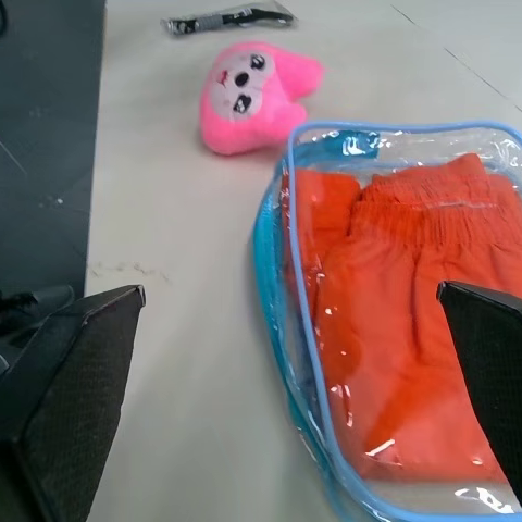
If the cloth seen at (382, 244) were picked up and set down at the pink plush charm, it would have traveled across the image to the left.
For the cloth seen at (382, 244) versus the pink plush charm in the camera frame, the vertical direction is down.
